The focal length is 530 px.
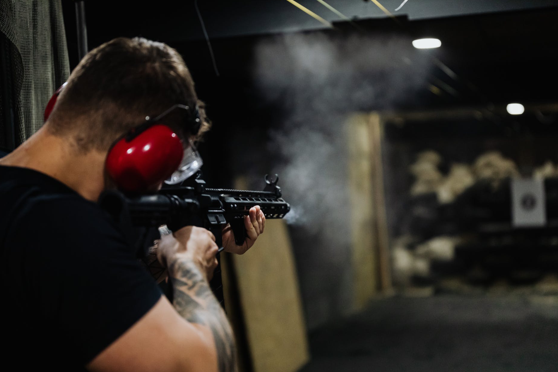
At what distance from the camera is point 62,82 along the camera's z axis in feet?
6.50

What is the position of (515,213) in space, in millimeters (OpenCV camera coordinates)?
(3149, 365, 7012)

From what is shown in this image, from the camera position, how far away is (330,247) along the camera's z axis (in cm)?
556

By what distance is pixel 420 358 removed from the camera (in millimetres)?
4083

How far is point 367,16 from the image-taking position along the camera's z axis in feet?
9.43

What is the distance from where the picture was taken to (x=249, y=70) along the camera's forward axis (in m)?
3.89

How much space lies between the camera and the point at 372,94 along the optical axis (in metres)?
5.71

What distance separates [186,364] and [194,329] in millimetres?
56

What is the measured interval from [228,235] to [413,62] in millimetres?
3101

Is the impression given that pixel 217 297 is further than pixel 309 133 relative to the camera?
No

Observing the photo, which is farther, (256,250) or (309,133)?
(309,133)

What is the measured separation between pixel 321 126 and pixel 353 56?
1.51 metres

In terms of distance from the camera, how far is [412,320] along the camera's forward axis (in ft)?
17.6

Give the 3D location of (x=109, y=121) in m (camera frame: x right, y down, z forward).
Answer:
(-0.28, -0.11, 0.87)

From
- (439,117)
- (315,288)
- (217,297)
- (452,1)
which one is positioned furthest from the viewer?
(439,117)

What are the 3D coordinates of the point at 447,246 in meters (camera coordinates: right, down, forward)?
(2.29, 0.83, 7.18)

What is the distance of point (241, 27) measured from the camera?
9.78 ft

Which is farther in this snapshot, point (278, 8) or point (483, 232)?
point (483, 232)

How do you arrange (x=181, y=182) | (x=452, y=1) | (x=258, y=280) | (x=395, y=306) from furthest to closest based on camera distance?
(x=395, y=306) → (x=258, y=280) → (x=452, y=1) → (x=181, y=182)

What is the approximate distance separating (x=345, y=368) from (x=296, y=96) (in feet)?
7.73

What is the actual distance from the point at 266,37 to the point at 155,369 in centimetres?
267

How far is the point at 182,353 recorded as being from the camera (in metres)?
0.78

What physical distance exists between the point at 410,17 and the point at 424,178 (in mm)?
4662
